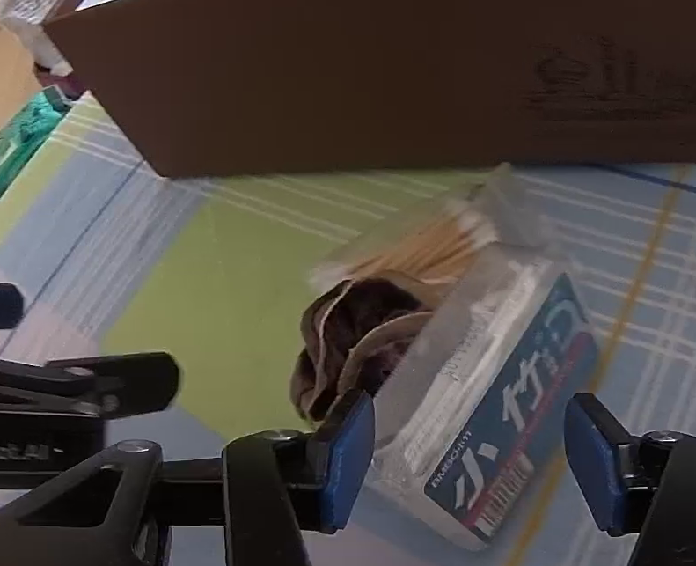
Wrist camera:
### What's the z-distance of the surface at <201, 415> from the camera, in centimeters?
Around 27.2 cm.

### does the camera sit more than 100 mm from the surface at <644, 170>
Yes.

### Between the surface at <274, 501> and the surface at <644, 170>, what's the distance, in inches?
Around 9.3 in.

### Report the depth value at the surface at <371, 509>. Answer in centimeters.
Around 22.3 cm.

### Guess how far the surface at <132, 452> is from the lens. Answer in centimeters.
Around 9.4 cm.

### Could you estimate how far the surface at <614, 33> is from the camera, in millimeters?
Around 200 mm.

